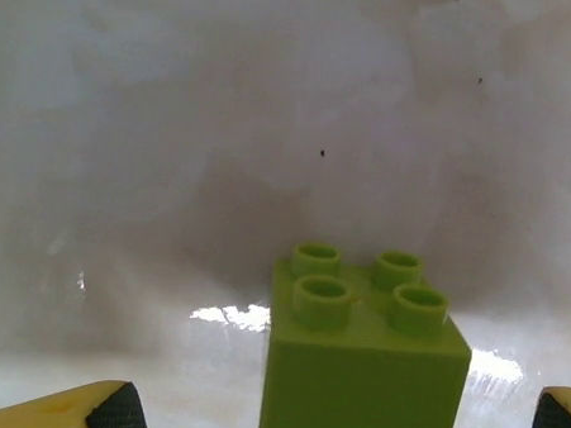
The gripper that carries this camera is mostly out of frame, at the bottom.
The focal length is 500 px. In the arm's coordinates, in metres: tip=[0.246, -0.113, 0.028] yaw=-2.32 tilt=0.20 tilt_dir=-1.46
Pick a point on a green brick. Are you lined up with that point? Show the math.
Green brick: pixel (367, 367)
Spot straight below the gripper: (336, 408)
Offset right in the image ≈ 0.002 m
Offset up in the image ≈ 0.018 m
Image right, in the arm's axes = (cos(yaw), sin(yaw)) = (cos(-2.32), sin(-2.32)) = (-0.681, -0.732)
Image up, in the arm's axes = (-sin(yaw), cos(yaw)) = (0.732, -0.681)
Move = offset right × image right + offset up × image up = 0.002 × (-0.681, -0.732) + 0.018 × (0.732, -0.681) = (0.012, -0.014) m
Goal = tip + move = (0.246, -0.113) + (0.012, -0.014) = (0.258, -0.127) m
Length of the move = √(0.012² + (-0.014)²) = 0.018 m
Lined up (within 0.02 m)? 0.018 < 0.02, so yes
